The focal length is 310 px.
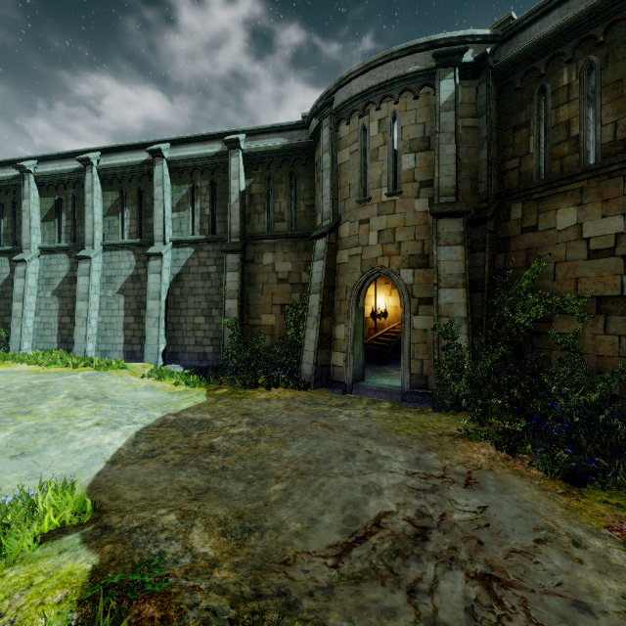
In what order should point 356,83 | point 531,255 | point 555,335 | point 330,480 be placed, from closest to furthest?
point 330,480
point 555,335
point 531,255
point 356,83

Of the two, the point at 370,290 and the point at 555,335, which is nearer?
the point at 555,335

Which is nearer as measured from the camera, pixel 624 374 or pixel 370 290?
pixel 624 374

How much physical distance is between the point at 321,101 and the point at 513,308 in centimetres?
956

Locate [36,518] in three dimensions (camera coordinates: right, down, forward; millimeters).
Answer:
(-2785, 2075, 3154)

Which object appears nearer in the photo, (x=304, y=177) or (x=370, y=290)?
(x=304, y=177)

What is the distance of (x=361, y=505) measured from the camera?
13.4 feet

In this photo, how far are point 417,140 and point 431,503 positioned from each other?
9457mm

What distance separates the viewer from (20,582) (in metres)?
2.50

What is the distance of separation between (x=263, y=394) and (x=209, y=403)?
1613 millimetres

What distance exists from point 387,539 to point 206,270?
1244 cm

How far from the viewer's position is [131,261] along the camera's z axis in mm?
14555

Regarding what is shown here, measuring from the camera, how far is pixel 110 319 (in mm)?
14508

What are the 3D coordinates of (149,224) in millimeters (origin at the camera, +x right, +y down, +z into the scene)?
(-7586, -4099, 14492)

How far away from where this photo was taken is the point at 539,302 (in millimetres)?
7934

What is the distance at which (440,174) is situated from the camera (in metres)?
8.91

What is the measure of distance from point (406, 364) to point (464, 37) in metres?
9.33

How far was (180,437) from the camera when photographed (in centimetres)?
603

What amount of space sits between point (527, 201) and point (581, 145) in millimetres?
1520

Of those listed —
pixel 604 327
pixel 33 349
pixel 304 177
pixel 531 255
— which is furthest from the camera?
pixel 33 349

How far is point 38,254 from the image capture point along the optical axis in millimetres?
15586

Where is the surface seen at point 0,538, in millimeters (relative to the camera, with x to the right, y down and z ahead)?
(-2828, 2040, 2832)

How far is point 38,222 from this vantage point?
15656mm
